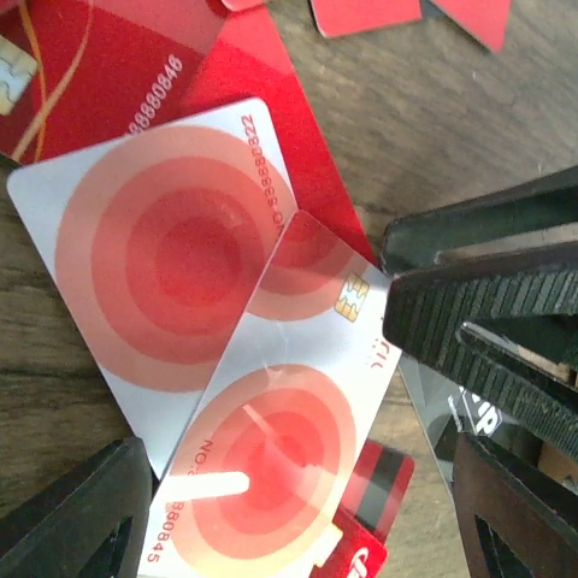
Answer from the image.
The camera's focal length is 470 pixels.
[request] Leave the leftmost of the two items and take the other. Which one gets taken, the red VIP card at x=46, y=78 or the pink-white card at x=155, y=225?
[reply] The pink-white card
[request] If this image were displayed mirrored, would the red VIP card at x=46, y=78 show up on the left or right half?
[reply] Right
